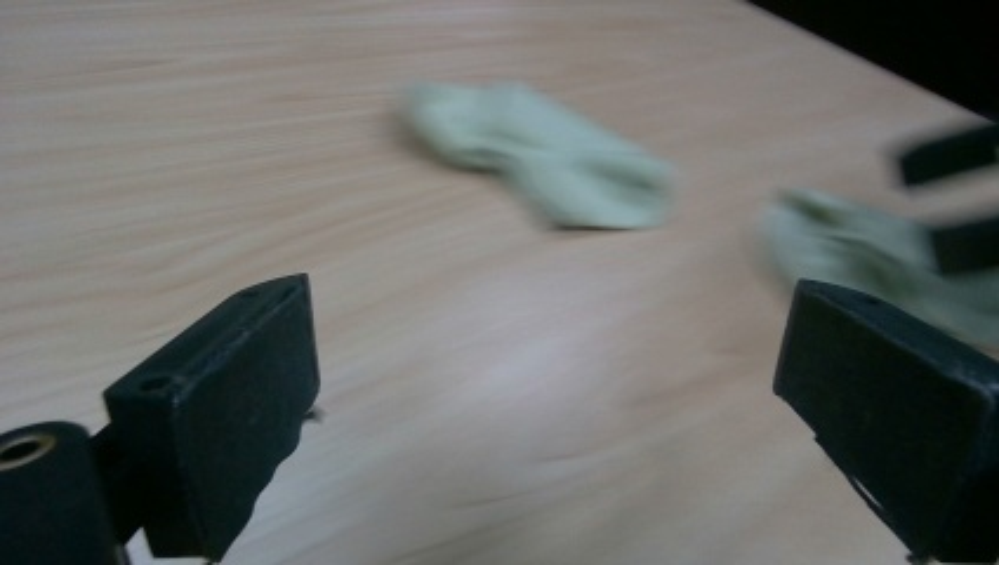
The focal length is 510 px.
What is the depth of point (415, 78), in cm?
31.0
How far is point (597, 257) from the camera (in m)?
0.221
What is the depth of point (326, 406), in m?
0.153
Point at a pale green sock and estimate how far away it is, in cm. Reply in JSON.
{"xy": [594, 182], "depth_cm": 25.1}
